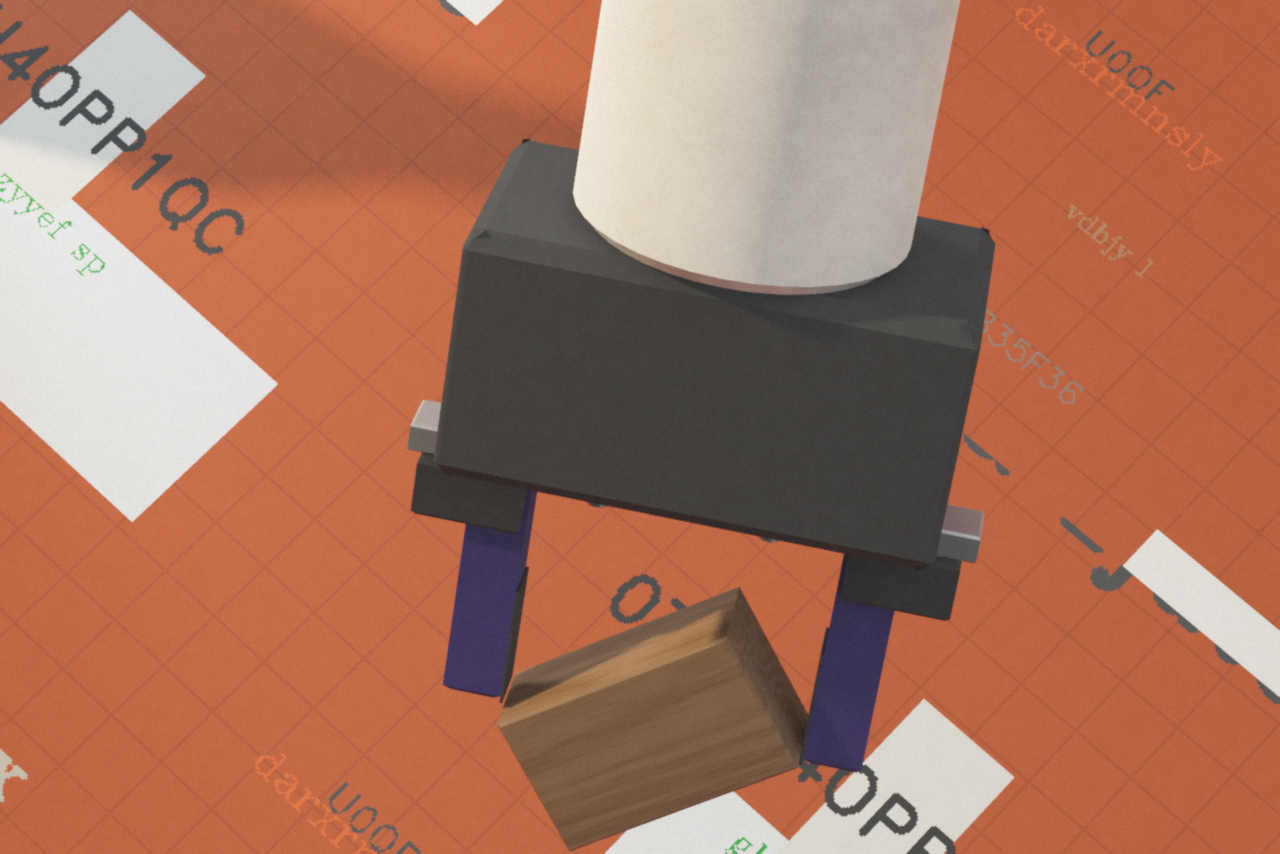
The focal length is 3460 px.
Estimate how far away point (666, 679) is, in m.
0.69
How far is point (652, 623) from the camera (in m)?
0.71
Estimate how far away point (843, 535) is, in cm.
65.7
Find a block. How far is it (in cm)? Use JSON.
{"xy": [654, 720], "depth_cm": 69.9}
